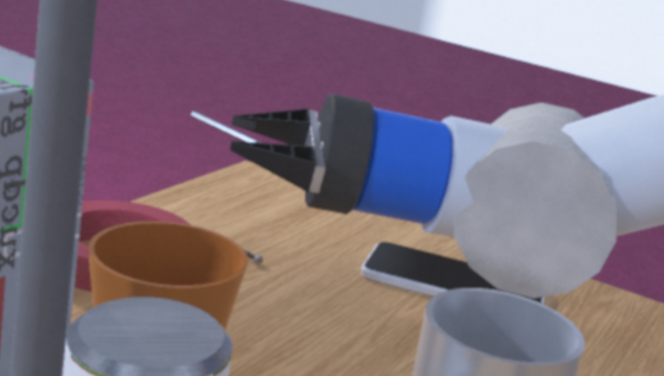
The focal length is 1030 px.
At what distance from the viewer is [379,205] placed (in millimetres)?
645

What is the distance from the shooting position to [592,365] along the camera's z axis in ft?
2.37

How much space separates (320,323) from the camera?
0.72 metres

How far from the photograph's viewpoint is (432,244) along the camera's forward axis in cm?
88.9

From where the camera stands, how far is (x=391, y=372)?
2.198 ft

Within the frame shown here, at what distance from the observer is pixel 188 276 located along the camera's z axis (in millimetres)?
636

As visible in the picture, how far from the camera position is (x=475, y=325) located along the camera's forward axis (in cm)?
54.2

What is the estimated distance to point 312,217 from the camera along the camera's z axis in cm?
90.3

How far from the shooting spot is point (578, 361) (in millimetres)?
486
